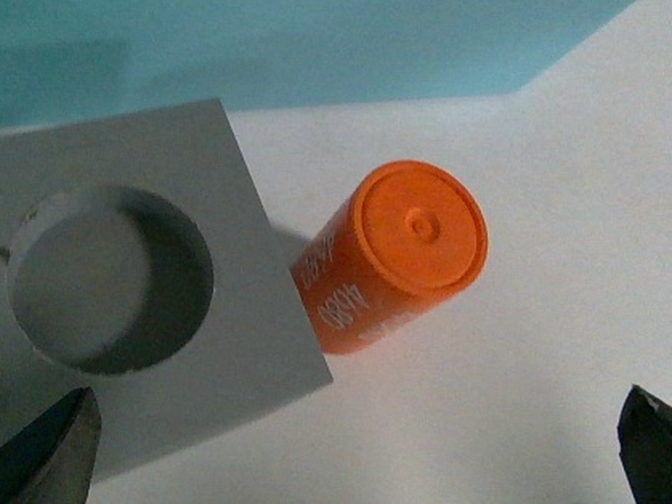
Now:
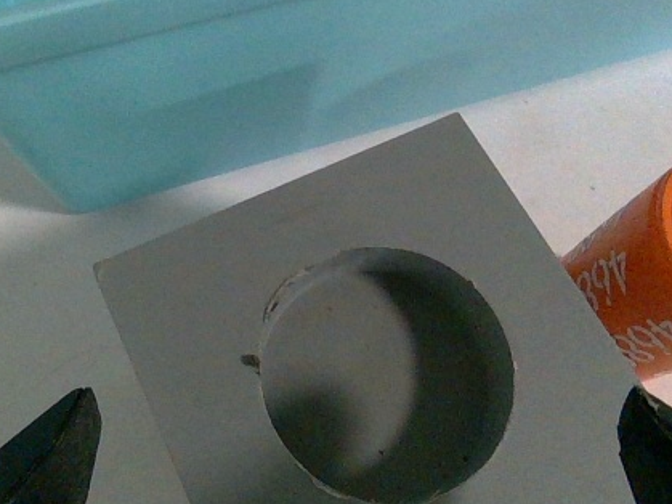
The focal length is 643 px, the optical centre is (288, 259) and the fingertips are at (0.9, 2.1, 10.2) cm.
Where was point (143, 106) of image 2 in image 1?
out of view
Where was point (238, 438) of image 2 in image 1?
out of view
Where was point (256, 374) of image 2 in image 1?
[5, 263]
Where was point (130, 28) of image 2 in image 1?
out of view
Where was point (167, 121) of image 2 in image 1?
out of view
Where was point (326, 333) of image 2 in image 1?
[79, 250]
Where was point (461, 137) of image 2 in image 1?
[214, 117]
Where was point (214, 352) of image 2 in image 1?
out of view
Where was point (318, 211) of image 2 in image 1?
[85, 150]
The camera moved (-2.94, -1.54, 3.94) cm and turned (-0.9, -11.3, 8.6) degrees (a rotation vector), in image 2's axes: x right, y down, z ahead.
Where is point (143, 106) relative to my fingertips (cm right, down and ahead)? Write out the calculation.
In image 1: out of view, so can't triangulate
Estimated depth ≈ 16.6 cm
Right of the camera = (x − centre x) × depth / focal length = (143 − 288) × 16.6 / 643 = -3.7 cm
Down from the camera = (y − centre y) × depth / focal length = (106 − 259) × 16.6 / 643 = -3.9 cm
Offset = (right, down, depth) − fingertips = (-3.7, -3.9, 16.6) − (0.9, 2.1, 10.2) = (-4.6, -6.0, 6.4) cm
Between the fingers? no
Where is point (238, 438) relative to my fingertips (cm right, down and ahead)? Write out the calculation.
In image 1: out of view, so can't triangulate
Estimated depth ≈ 11.7 cm
Right of the camera = (x − centre x) × depth / focal length = (238 − 288) × 11.7 / 643 = -0.9 cm
Down from the camera = (y − centre y) × depth / focal length = (438 − 259) × 11.7 / 643 = 3.3 cm
Offset = (right, down, depth) − fingertips = (-0.9, 3.3, 11.7) − (0.9, 2.1, 10.2) = (-1.8, 1.2, 1.5) cm
Between the fingers? maybe
